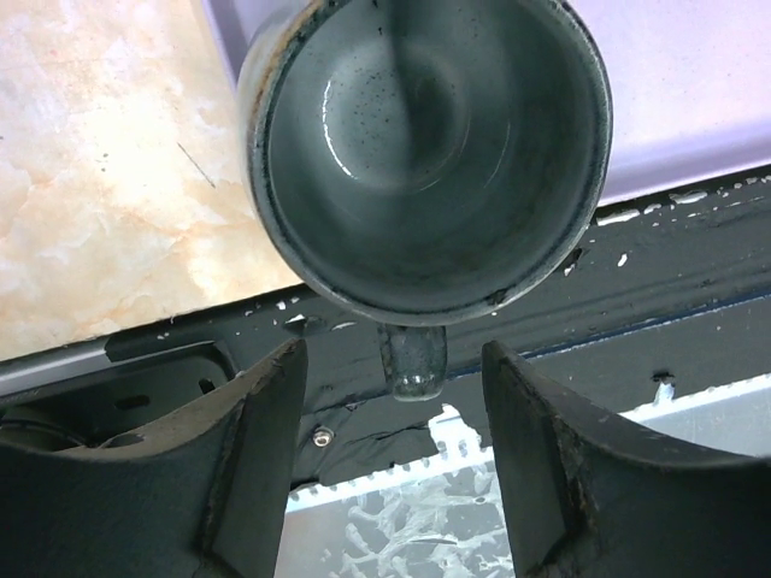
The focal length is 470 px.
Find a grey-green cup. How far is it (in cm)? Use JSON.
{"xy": [428, 155], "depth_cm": 17.1}
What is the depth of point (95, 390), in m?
0.214
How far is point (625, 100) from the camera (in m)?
0.182
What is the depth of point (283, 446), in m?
0.120
